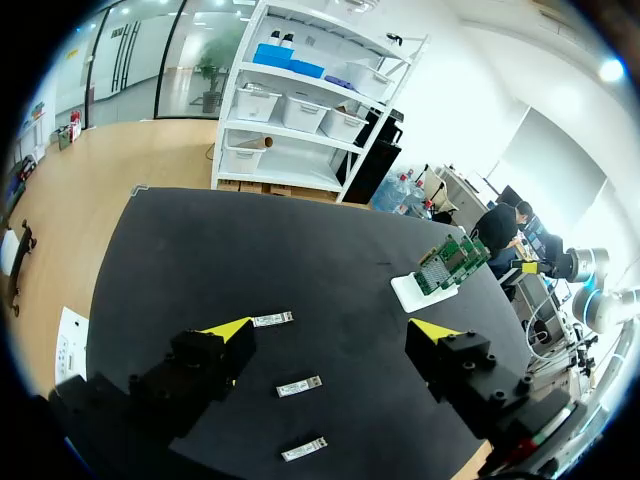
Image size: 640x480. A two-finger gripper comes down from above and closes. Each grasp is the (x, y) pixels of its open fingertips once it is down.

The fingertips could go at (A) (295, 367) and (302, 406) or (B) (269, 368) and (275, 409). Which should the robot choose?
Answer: A

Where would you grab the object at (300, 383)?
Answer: [[293, 374], [302, 399]]

